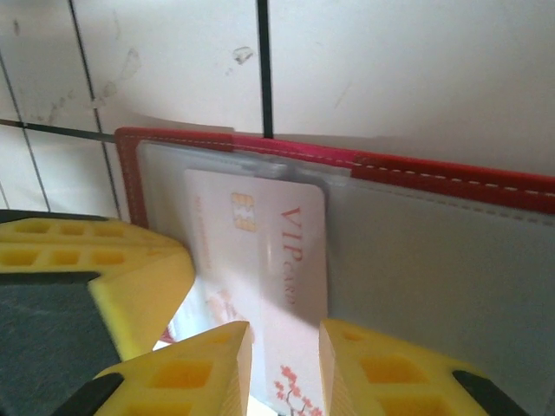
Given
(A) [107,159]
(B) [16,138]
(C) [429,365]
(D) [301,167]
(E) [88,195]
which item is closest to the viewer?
(C) [429,365]

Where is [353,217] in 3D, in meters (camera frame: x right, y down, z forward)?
(0.019, 0.002, 0.084)

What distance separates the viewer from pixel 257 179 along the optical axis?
9.8 cm

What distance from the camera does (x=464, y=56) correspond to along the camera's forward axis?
65mm

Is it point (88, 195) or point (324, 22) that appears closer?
point (324, 22)

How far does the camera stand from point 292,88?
0.089 m

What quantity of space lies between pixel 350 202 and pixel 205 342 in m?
0.047

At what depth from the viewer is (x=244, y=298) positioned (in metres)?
0.118

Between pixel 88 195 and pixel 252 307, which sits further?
pixel 88 195

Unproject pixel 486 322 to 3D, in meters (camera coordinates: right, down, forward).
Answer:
(0.044, 0.024, 0.072)

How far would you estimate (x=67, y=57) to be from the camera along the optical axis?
15.4cm

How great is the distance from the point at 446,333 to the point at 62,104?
0.633ft

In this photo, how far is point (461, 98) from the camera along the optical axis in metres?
0.067

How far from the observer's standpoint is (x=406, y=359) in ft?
0.225

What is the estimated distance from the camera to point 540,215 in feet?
0.201

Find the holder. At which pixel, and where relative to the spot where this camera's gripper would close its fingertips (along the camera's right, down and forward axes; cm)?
(452, 178), offset (3.4, -4.1, -2.3)

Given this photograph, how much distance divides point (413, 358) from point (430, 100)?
53mm

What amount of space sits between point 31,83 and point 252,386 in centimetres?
19.4
